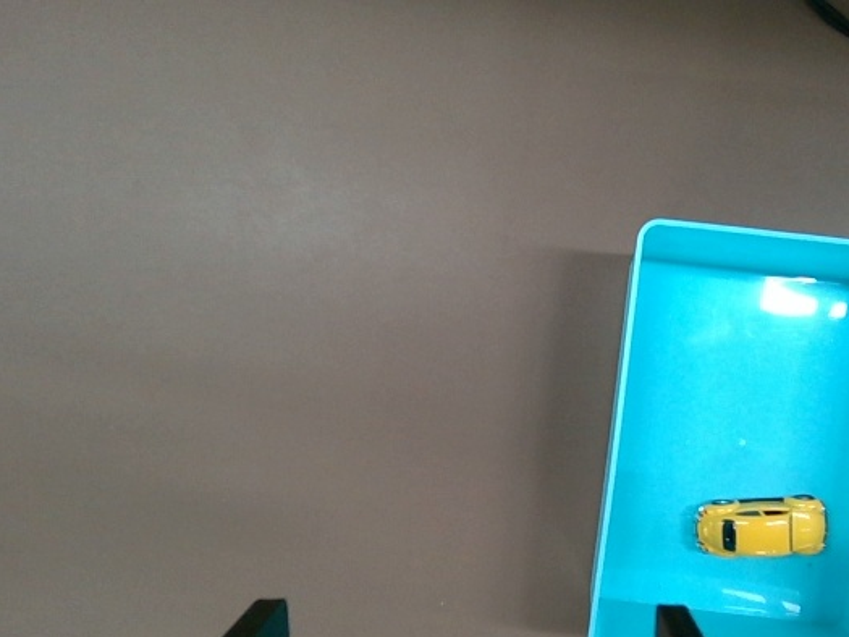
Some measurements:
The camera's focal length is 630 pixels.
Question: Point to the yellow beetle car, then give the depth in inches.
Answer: (762, 526), 19.5 inches

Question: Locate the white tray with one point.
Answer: There isn't a white tray in this view.

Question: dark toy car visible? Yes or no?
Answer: No.

